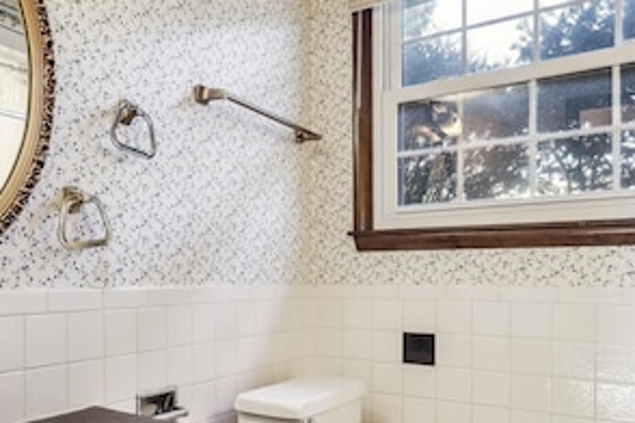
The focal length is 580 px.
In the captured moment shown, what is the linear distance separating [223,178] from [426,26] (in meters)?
1.02

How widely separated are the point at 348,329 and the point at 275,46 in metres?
1.08

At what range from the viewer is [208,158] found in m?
1.78

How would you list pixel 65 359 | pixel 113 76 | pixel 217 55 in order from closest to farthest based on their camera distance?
1. pixel 65 359
2. pixel 113 76
3. pixel 217 55

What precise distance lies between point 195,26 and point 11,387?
46.3 inches

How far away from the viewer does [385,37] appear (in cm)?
239

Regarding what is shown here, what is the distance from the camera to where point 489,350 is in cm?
206

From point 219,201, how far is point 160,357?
55 centimetres

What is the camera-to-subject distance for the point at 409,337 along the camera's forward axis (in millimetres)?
2160

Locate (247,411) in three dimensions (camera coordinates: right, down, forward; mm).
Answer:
(-212, 593, 1652)

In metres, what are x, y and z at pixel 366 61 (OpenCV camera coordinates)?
(0.15, -0.56, 2.39)

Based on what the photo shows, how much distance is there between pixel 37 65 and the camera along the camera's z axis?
1.19m

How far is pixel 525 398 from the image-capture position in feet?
6.56

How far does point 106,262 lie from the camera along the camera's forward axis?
1346 mm

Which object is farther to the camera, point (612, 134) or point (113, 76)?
point (612, 134)

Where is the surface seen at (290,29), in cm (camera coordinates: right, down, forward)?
(-13, -68, 234)

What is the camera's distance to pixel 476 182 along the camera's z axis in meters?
2.20

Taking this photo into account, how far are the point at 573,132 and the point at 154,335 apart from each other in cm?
148

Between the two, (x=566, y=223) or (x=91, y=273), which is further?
(x=566, y=223)

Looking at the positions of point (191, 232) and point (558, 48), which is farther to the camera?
point (558, 48)

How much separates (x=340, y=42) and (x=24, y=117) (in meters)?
1.51

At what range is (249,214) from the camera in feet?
6.45

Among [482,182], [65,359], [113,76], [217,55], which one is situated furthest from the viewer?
[482,182]
